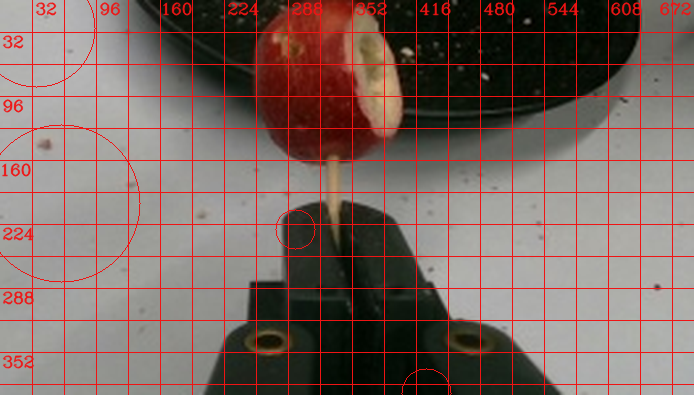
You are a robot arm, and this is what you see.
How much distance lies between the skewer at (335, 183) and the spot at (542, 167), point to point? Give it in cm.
12.1

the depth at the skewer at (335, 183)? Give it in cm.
10.3

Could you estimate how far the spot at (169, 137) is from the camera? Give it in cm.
17.9

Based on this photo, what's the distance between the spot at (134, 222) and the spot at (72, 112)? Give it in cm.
5.2

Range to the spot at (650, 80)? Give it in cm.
24.9

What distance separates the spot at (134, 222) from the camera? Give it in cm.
15.6

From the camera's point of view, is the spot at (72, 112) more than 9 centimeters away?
Yes

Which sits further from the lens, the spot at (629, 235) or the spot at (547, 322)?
spot at (629, 235)

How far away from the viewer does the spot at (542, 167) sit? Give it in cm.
20.3

